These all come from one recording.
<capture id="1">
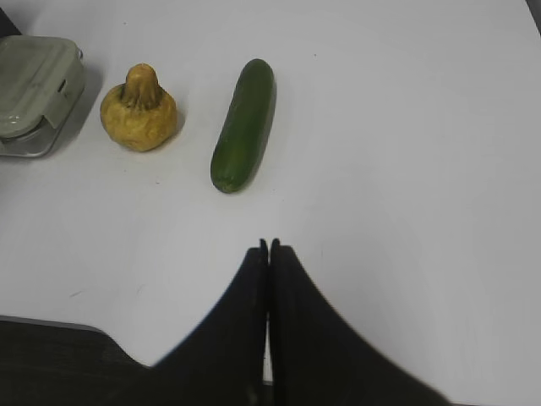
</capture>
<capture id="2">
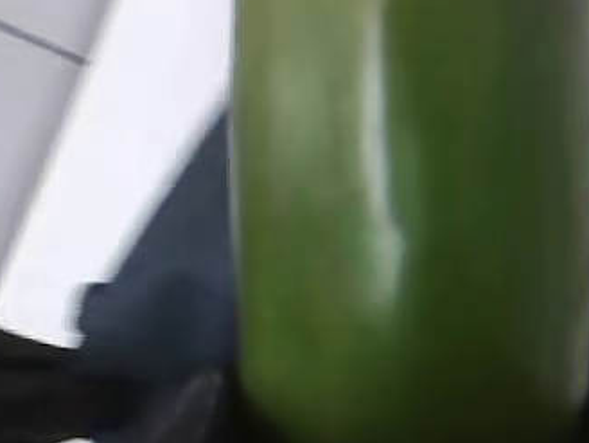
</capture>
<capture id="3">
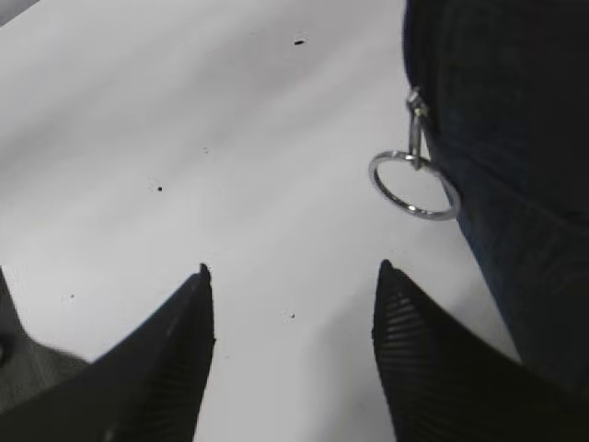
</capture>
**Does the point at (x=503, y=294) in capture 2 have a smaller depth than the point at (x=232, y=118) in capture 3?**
yes

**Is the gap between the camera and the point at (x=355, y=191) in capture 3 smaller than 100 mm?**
no

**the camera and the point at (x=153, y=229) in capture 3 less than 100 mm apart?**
no

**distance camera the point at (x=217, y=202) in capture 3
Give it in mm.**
259

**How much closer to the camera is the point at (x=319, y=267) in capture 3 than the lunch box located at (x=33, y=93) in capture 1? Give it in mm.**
185

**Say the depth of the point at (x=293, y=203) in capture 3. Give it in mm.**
239

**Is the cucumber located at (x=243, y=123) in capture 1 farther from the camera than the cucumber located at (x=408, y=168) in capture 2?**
yes

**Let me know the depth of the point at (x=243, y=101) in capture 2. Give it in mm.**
95

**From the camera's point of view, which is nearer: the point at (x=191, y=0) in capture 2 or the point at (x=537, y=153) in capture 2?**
point at (x=537, y=153) in capture 2

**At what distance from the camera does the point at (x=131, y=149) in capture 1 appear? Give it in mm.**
433

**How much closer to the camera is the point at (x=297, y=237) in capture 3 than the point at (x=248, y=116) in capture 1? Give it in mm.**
179

